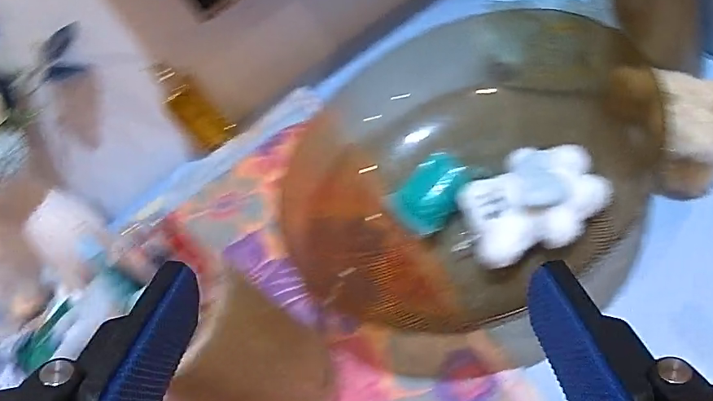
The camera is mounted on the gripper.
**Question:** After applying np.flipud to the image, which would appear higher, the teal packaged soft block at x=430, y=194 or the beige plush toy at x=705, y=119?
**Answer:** The teal packaged soft block.

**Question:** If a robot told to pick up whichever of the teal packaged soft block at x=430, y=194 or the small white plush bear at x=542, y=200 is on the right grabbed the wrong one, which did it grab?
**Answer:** The teal packaged soft block.

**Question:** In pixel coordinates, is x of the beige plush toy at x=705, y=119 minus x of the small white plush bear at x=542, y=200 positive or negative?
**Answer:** Positive.

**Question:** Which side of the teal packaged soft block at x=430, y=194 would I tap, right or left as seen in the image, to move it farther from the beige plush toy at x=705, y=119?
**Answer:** Right.

